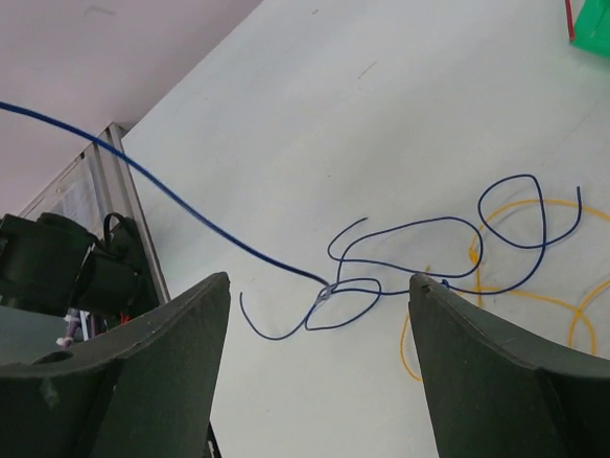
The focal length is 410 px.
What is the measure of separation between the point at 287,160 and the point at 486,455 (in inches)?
14.87

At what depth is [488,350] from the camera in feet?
0.25

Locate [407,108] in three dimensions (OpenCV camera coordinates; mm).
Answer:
(97, -113, 381)

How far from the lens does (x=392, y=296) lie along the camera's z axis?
31.9cm

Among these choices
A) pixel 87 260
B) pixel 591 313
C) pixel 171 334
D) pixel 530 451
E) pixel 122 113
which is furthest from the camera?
pixel 122 113

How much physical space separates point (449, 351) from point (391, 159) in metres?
0.29

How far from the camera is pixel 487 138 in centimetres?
32.8

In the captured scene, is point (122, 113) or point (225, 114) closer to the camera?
point (225, 114)

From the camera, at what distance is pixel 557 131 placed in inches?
11.89

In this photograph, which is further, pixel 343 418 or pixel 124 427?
pixel 343 418

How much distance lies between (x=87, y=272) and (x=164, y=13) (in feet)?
1.26

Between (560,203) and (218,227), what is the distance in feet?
1.05

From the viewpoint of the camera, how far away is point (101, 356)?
0.250 feet

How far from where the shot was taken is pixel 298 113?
0.45 m

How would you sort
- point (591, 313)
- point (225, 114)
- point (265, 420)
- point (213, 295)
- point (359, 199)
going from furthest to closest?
point (225, 114), point (359, 199), point (265, 420), point (591, 313), point (213, 295)

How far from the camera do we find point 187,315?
0.10 metres

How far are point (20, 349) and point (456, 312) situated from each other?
62.1 centimetres

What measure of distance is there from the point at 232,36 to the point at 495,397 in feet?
1.99

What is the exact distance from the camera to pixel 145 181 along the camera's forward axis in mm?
552

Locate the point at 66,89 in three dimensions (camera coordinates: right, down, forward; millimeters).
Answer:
(-341, -199, 594)

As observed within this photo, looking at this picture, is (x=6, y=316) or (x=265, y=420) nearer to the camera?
(x=265, y=420)

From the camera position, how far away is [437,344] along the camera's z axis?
0.11 metres

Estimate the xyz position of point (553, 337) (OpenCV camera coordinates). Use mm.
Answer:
(160, 70, 254)
